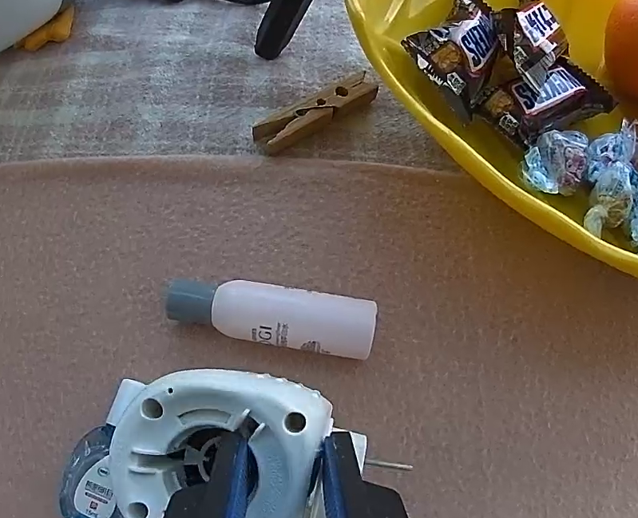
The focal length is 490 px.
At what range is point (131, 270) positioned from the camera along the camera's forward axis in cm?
18.5

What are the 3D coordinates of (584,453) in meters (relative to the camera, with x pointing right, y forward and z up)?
(0.106, 0.162, -0.072)

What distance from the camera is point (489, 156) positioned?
0.20 meters

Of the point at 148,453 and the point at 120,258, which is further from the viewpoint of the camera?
the point at 120,258

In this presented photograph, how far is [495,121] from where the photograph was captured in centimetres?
19.6

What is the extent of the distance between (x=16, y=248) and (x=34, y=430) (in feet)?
0.26

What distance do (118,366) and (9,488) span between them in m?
0.07

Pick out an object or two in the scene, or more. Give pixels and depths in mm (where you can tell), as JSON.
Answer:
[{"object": "yellow dish", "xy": [546, 205]}, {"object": "white bottle", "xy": [295, 318], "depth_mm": 161}]

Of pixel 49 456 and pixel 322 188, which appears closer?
pixel 49 456

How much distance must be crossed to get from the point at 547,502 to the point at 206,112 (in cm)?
22.0

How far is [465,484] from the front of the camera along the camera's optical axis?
15.8 centimetres

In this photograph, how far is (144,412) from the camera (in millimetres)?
125

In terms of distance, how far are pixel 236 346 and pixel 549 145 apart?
15.2 centimetres

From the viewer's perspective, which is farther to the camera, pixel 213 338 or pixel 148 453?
pixel 213 338

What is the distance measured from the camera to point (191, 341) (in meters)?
0.17

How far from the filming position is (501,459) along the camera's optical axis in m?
0.16

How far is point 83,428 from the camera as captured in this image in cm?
16.0

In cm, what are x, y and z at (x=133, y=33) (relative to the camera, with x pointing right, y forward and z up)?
(-9.9, 24.2, 12.9)
